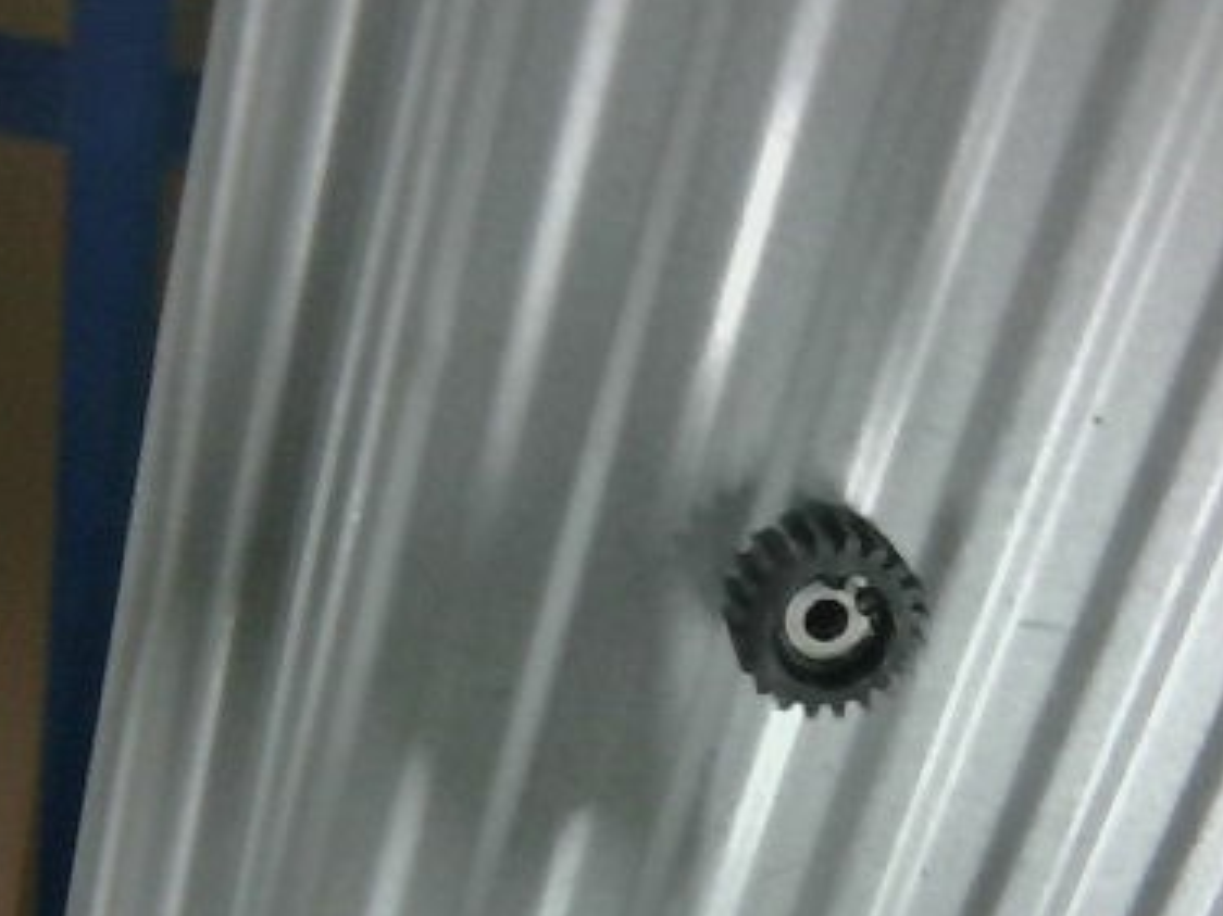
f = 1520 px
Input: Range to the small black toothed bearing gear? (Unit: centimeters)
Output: 16.5 cm
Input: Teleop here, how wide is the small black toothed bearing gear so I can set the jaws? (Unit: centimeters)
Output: 2.0 cm
